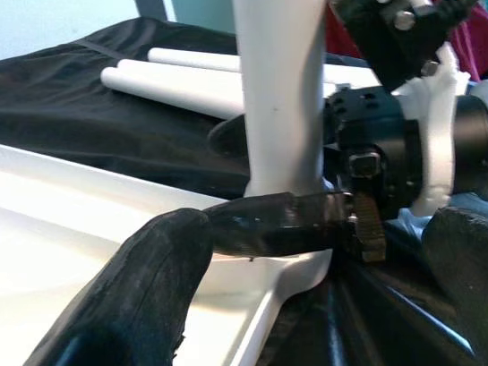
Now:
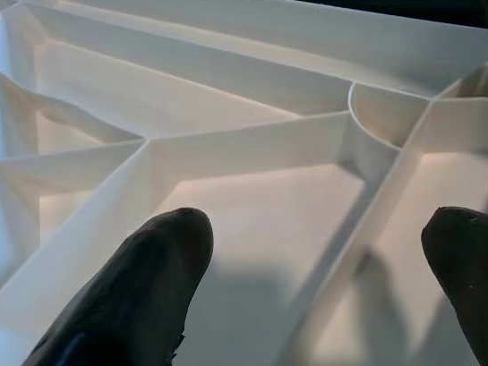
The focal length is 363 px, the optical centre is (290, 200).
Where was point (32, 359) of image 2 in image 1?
on the gripper
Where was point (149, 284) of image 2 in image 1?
on the gripper
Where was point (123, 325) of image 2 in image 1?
on the gripper
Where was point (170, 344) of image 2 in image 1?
on the gripper
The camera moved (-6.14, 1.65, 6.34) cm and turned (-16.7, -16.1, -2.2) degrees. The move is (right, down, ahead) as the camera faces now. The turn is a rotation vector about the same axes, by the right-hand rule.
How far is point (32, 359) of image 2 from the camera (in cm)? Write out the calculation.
Same point in image 1: it moves with the camera, so can't triangulate
Depth by eye ≈ 5.7 cm
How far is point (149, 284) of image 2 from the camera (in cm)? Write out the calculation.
Same point in image 1: it moves with the camera, so can't triangulate
Depth by eye ≈ 6.7 cm
